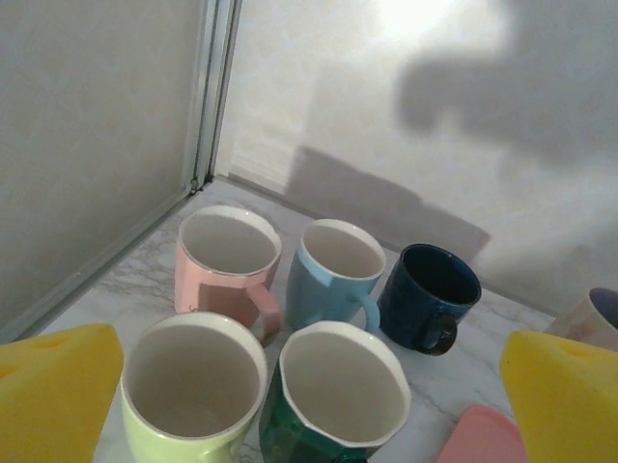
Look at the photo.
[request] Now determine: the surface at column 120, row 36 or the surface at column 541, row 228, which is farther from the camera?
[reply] The surface at column 541, row 228.
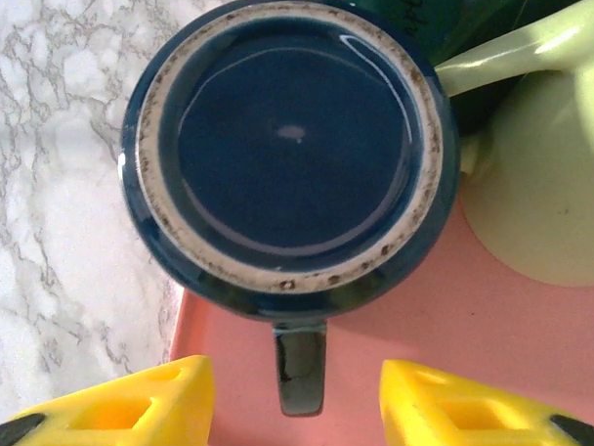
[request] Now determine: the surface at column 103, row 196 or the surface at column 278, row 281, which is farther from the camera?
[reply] The surface at column 103, row 196.
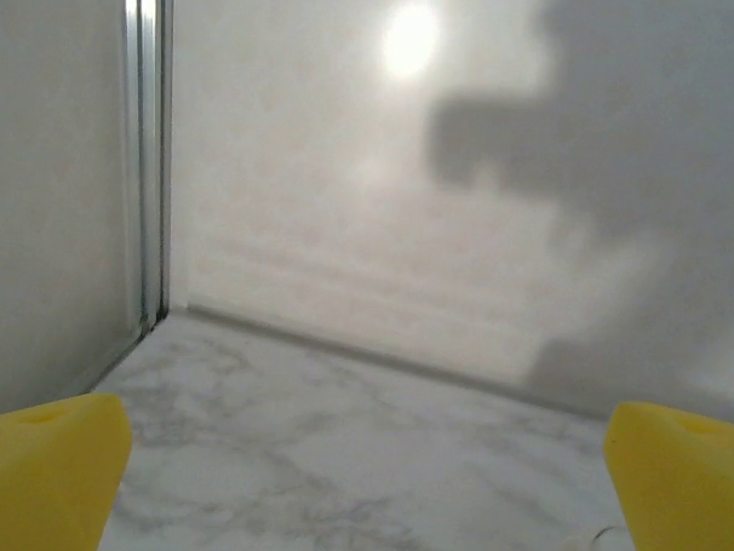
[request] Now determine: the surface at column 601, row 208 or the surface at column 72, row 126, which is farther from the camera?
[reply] The surface at column 601, row 208.
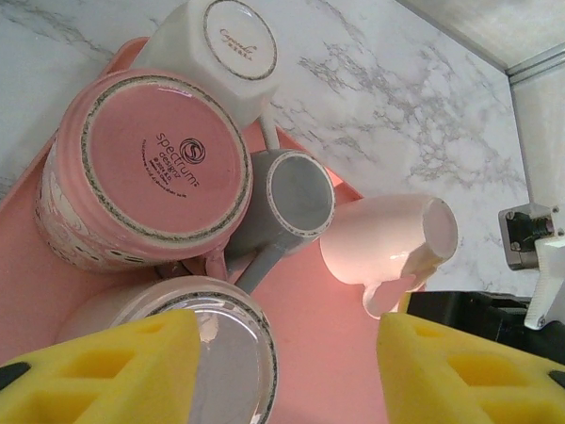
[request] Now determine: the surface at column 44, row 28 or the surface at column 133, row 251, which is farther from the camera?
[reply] The surface at column 44, row 28.
